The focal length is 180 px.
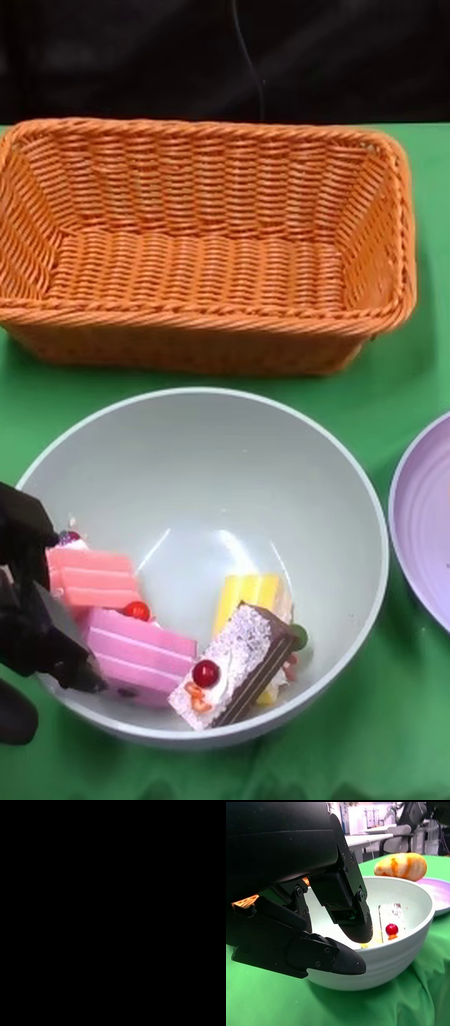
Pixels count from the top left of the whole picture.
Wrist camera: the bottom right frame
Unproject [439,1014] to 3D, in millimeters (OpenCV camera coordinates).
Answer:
(160, 160, 283)

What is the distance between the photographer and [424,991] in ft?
0.711

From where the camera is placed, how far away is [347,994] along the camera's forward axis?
22.6cm

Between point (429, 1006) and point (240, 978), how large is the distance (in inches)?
10.37

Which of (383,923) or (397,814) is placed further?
(397,814)

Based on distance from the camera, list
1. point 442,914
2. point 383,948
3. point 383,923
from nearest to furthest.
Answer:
point 383,948 < point 383,923 < point 442,914

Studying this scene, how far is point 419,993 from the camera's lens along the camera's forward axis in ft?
0.704

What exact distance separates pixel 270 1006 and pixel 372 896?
0.694 feet

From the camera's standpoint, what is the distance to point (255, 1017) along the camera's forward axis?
0.709 ft

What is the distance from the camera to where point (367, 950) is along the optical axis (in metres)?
0.144

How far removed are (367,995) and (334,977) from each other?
3.12 inches

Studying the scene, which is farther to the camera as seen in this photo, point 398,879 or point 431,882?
point 431,882

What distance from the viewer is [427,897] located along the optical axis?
0.213 meters

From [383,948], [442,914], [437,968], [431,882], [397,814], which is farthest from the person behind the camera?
[397,814]

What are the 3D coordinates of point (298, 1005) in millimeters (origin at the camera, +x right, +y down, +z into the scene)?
(-49, 112, 222)

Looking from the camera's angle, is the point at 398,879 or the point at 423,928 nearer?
the point at 423,928

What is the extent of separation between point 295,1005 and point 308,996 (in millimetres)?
19

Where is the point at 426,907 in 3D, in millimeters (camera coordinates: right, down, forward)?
(104, -8, 213)

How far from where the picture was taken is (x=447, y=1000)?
27.9 centimetres

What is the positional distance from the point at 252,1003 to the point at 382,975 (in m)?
0.174

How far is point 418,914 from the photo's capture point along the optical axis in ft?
0.754

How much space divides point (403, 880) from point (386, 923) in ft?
0.307

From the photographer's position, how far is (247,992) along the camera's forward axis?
252 mm
